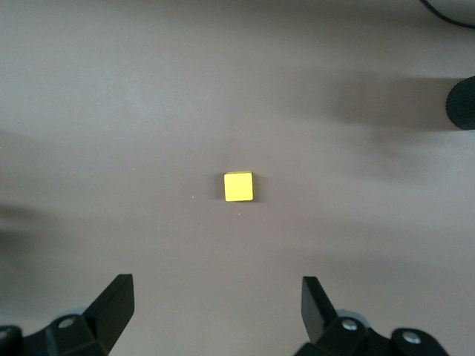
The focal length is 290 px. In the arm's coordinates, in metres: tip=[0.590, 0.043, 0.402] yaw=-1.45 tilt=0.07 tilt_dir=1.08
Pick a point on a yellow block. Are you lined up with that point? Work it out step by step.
Yellow block: at (238, 182)
Spot straight below the gripper: (242, 197)
Error right in the image ~ -0.008 m
Error up in the image ~ 0.027 m
Image right, in the arm's axes = (cos(yaw), sin(yaw)) = (cos(-1.45), sin(-1.45)) = (0.121, -0.993)
Image up, in the arm's axes = (-sin(yaw), cos(yaw)) = (0.993, 0.121)
Move = error right * image right + error up * image up = -0.008 * (0.121, -0.993) + 0.027 * (0.993, 0.121) = (0.026, 0.011) m
Goal = tip + move = (0.590, 0.043) + (0.026, 0.011) = (0.616, 0.054) m
Distance to move = sqrt(0.026**2 + 0.011**2) = 0.028 m
Lined up (within 0.02 m)? 0.028 >= 0.02, so no
